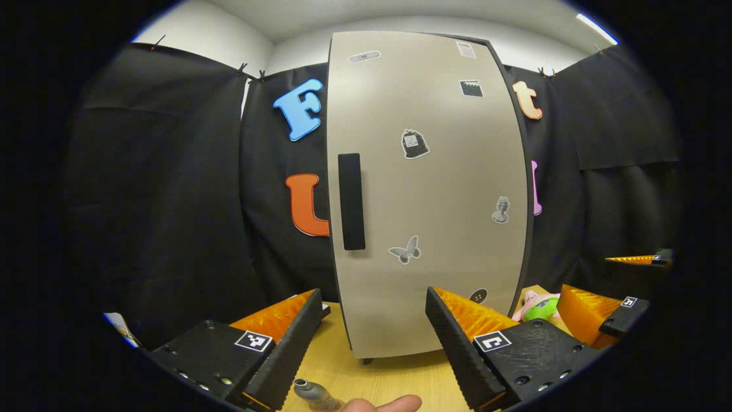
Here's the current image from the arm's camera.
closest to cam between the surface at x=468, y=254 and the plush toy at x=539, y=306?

surface at x=468, y=254

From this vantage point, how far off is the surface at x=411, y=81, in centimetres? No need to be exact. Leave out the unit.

29

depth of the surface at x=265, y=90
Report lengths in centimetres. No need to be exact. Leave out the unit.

90

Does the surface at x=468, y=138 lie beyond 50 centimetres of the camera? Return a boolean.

False

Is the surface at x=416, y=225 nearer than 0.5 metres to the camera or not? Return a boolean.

True

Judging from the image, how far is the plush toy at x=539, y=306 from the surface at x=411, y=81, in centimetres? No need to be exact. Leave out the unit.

77

